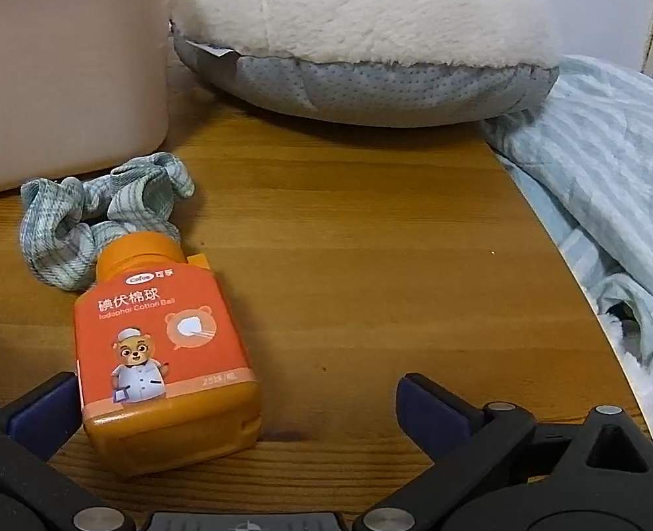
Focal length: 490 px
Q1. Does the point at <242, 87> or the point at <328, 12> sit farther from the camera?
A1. The point at <242, 87>

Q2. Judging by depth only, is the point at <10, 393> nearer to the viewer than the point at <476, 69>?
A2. Yes

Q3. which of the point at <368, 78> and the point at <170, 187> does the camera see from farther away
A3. The point at <368, 78>

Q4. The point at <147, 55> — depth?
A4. 0.221 meters

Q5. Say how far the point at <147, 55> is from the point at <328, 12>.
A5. 0.095 meters

